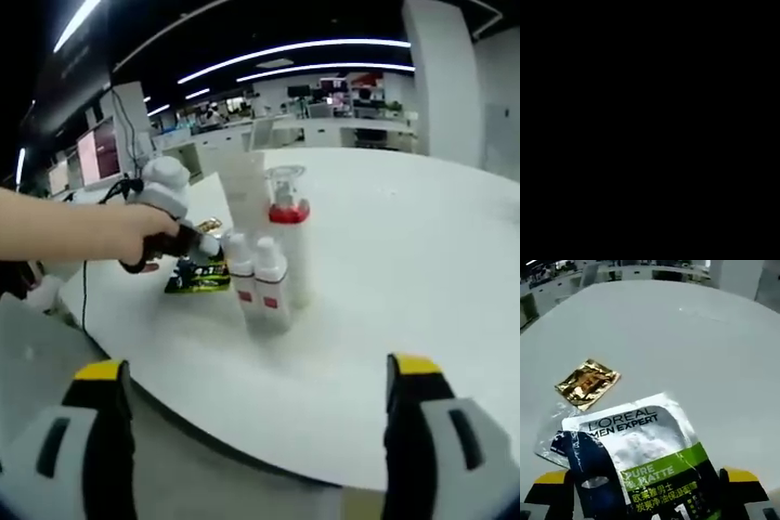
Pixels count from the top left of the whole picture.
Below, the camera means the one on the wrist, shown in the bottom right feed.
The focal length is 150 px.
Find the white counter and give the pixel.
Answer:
(700, 350)

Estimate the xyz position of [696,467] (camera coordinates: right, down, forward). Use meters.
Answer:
(0.040, 0.064, 0.114)

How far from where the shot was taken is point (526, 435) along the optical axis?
0.419 ft

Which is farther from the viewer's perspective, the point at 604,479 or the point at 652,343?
the point at 652,343

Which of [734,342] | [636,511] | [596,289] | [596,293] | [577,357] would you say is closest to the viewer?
[636,511]

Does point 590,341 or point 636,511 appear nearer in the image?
point 636,511

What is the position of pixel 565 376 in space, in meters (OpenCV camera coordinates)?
(-0.114, -0.021, 0.188)

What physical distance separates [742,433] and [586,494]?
161 mm

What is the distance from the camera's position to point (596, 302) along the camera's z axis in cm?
41.6

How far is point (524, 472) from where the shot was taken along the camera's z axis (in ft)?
0.33

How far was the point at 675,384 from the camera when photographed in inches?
7.08

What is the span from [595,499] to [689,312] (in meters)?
0.41

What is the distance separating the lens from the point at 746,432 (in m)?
0.14

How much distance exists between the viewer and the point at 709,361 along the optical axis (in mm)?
212

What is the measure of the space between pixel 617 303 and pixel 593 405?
0.36m

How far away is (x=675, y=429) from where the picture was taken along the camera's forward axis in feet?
0.46

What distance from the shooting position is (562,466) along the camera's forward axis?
111mm

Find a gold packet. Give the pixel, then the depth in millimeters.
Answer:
(587, 381), 179 millimeters

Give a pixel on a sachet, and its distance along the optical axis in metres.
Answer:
(645, 481), 0.106 metres

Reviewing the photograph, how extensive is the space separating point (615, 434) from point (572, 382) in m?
0.10
